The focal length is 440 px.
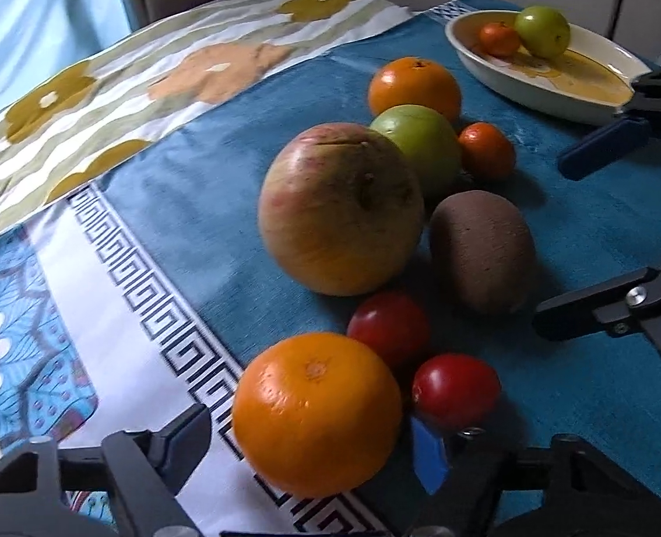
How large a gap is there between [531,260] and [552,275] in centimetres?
3.4

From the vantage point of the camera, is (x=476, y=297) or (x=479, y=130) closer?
(x=476, y=297)

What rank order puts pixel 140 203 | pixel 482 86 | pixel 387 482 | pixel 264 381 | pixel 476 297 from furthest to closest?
1. pixel 482 86
2. pixel 140 203
3. pixel 476 297
4. pixel 387 482
5. pixel 264 381

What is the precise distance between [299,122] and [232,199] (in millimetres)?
88

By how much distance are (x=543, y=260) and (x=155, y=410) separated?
0.20m

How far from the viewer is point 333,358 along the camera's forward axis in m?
0.13

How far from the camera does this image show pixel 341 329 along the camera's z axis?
0.635 ft

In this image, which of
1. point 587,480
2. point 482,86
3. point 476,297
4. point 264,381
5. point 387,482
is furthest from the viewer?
point 482,86

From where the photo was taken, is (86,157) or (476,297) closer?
(476,297)

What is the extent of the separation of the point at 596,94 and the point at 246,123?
300 mm

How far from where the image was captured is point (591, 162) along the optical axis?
7.57 inches

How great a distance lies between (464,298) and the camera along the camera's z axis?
0.17m

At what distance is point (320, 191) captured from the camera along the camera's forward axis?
0.521ft

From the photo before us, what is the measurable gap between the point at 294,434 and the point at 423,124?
0.17m

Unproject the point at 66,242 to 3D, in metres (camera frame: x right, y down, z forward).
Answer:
(-0.175, -0.021, 0.253)

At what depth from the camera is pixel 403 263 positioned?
182 mm

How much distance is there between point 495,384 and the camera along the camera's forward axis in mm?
152

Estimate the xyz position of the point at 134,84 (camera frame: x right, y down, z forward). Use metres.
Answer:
(-0.417, -0.412, 0.822)

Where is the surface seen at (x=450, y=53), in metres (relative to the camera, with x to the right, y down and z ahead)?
(0.117, -0.209, 0.373)

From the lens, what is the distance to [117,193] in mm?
279

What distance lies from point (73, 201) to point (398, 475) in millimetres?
286

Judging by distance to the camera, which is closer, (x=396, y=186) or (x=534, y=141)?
(x=396, y=186)

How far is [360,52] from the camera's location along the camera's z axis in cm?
37.4
